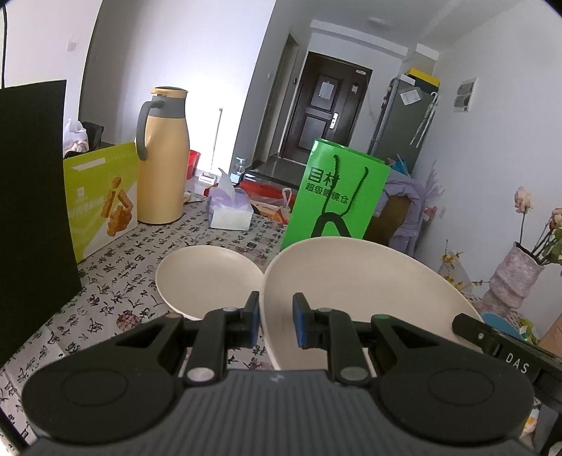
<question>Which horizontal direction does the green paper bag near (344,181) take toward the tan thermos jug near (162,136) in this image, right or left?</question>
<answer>Left</answer>
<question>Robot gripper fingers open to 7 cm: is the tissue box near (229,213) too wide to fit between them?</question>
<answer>Yes</answer>
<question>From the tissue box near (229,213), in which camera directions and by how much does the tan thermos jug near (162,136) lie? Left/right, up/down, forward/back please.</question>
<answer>Left by 13 cm, up by 16 cm, back by 14 cm</answer>
